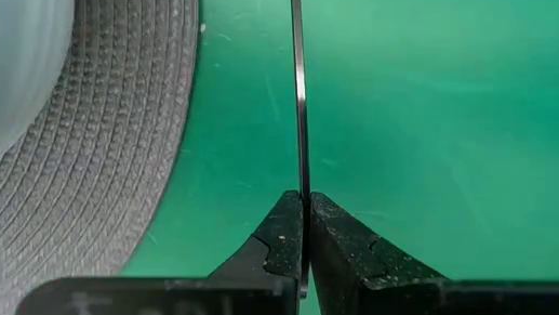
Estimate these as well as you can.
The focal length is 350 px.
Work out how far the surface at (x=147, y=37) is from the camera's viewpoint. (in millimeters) 137 millimeters
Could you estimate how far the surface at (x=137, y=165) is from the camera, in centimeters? 15.0 centimeters
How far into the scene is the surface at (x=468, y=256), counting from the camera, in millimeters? 149 millimeters
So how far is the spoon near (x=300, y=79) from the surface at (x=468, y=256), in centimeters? 10.3 centimeters
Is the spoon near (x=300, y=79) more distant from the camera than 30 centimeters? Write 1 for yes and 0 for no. 0
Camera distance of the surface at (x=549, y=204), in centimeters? 14.1 centimeters
